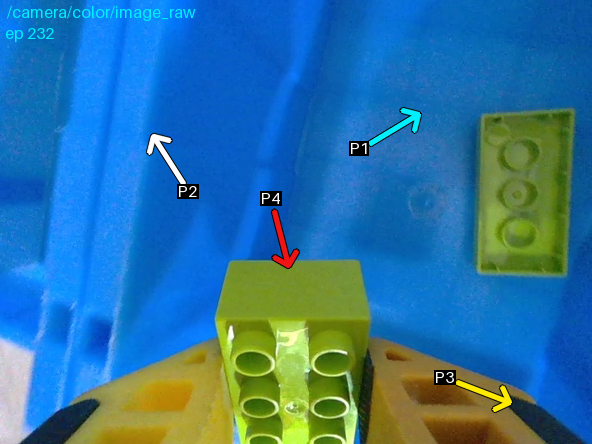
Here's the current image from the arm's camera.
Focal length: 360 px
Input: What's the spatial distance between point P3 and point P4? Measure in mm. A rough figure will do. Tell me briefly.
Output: 51 millimetres
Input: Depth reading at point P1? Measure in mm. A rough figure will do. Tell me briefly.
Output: Its depth is about 164 millimetres.
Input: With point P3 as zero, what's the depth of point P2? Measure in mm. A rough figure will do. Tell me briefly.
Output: by 22 millimetres
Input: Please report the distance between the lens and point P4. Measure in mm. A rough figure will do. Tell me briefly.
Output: Close to 89 millimetres.
